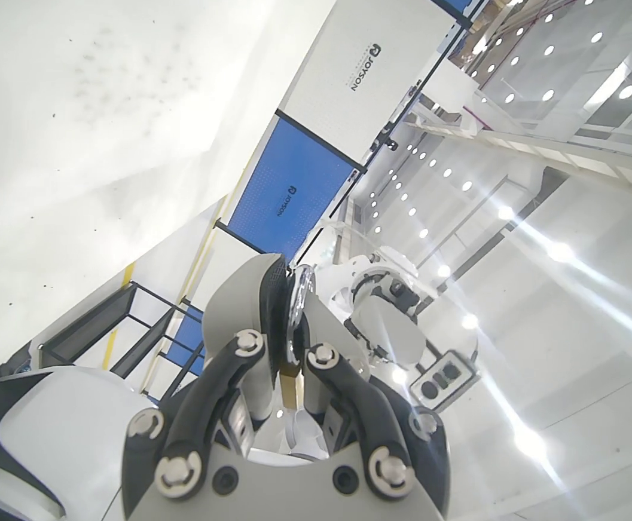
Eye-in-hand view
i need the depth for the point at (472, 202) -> 7.71 m.
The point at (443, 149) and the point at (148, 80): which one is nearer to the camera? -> The point at (148, 80).
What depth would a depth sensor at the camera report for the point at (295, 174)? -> 3.50 m.
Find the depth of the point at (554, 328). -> 5.59 m.
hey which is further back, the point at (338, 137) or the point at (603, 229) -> The point at (603, 229).
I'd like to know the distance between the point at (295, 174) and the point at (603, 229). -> 5.78 m.
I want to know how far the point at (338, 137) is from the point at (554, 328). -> 5.66 m.
